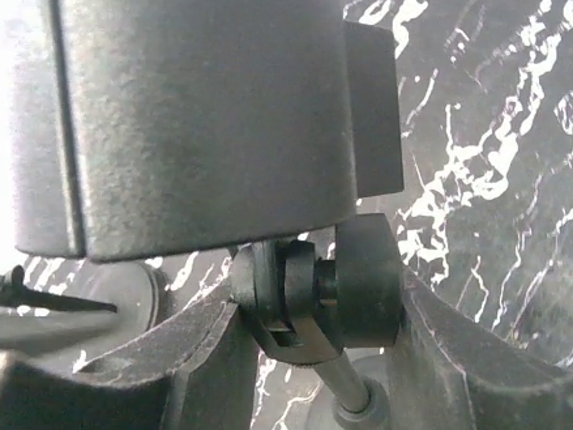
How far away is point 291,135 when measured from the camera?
0.280 ft

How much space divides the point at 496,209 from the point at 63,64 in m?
0.335

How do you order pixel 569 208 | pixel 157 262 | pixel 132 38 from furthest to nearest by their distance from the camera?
pixel 157 262
pixel 569 208
pixel 132 38

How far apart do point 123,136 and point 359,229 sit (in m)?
0.063

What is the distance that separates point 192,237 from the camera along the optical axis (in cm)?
7.9

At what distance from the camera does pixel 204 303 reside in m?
0.109

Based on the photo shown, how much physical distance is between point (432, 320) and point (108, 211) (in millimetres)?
60

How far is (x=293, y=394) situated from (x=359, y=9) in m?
0.367

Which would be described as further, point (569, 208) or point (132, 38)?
point (569, 208)

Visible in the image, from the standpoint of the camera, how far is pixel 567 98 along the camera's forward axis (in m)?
0.351

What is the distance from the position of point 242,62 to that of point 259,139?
0.48 inches

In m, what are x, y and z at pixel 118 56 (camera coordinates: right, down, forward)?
(-0.024, -0.023, 0.075)

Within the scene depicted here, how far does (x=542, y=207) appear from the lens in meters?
0.337

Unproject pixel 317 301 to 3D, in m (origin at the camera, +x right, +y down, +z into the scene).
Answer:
(0.007, 0.020, 0.120)

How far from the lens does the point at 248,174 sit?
0.082 meters

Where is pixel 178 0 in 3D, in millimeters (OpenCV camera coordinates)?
(-16, -31, 75)

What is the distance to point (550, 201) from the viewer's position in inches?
13.20

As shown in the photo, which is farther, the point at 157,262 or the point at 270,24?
the point at 157,262

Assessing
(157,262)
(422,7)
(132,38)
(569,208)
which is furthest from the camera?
(157,262)

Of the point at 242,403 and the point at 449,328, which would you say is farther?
the point at 242,403

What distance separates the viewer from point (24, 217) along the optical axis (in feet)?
0.273

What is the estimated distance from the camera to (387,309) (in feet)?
0.376

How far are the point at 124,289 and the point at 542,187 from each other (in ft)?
1.350
